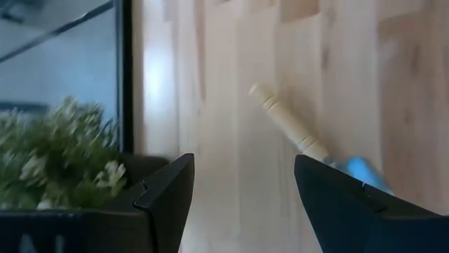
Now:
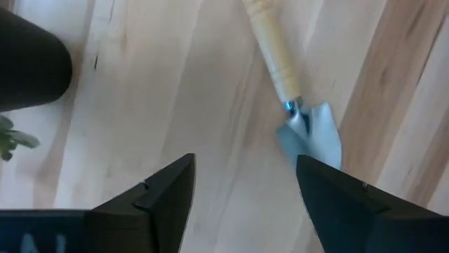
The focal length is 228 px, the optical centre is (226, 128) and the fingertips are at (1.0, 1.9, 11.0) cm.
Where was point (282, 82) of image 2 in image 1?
[308, 149]
